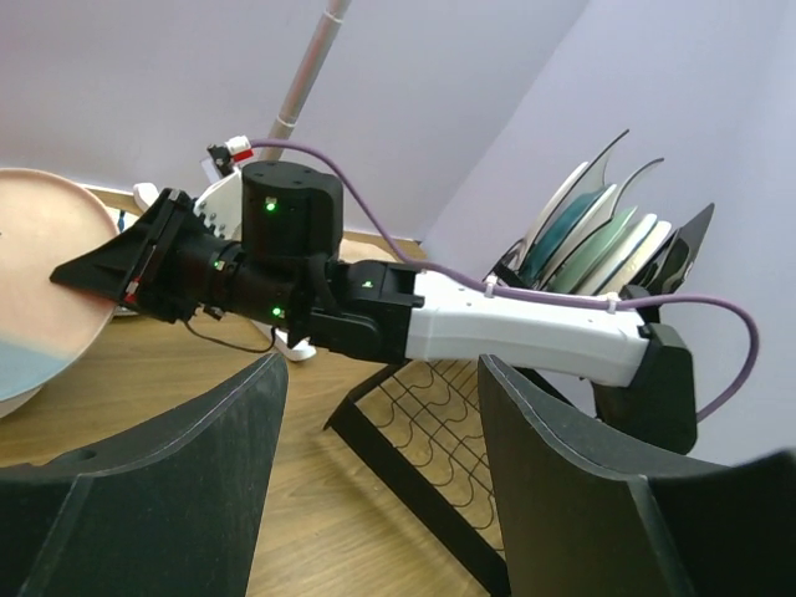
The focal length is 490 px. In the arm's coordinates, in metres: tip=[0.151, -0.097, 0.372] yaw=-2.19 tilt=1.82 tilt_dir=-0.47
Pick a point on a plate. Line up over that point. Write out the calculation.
Plate: at (54, 220)
Where the gripper would land: below the picture
Error right in the picture ≈ -0.214 m
Error up in the picture ≈ 0.273 m
Picture right, in the arm's axes = (cos(yaw), sin(yaw)) = (cos(-2.19), sin(-2.19)) = (-0.580, -0.814)
Picture up, in the arm's axes = (-sin(yaw), cos(yaw)) = (0.814, -0.580)
Move = error right · picture right + error up · picture up = -0.214 · (-0.580, -0.814) + 0.273 · (0.814, -0.580) = (0.346, 0.016) m
New position = tip + move = (0.151, -0.097) + (0.346, 0.016) = (0.497, -0.081) m
Length of the move = √(0.346² + 0.016²) = 0.346 m
Lined up before moving (within 0.02 m)? 0.346 ≥ 0.02, so no
